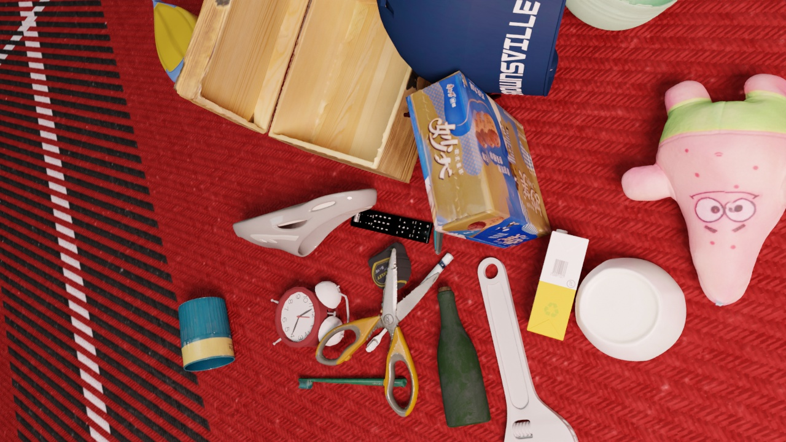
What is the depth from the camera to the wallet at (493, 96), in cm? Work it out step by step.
Edge pixels: (403, 113), (501, 96)
Physical span across the line of sight ≈ 13.2 cm
Span in the image = √((501 − 403)² + (113 − 96)²) = 99 px
Focal length ≈ 560 px
Depth = focal length × physical span ÷ span in the image = 560 × 13.2 ÷ 99 = 74.7 cm
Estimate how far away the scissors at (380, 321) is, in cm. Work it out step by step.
Edge pixels: (396, 248), (321, 363)
Physical span across the line of sight ≈ 18.9 cm
Span in the image = √((396 − 321)² + (363 − 248)²) = 137 px
Depth = focal length × physical span ÷ span in the image = 560 × 18.9 ÷ 137 = 77.3 cm
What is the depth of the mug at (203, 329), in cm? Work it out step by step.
Edge pixels: (199, 297), (210, 368)
Physical span across the line of sight ≈ 12.3 cm
Span in the image = √((210 − 199)² + (368 − 297)²) = 72 px
Depth = focal length × physical span ÷ span in the image = 560 × 12.3 ÷ 72 = 95.7 cm
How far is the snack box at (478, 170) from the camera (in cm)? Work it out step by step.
Edge pixels: (454, 72), (501, 247)
Physical span across the line of sight ≈ 21.0 cm
Span in the image = √((501 − 454)² + (247 − 72)²) = 181 px
Depth = focal length × physical span ÷ span in the image = 560 × 21.0 ÷ 181 = 65.0 cm
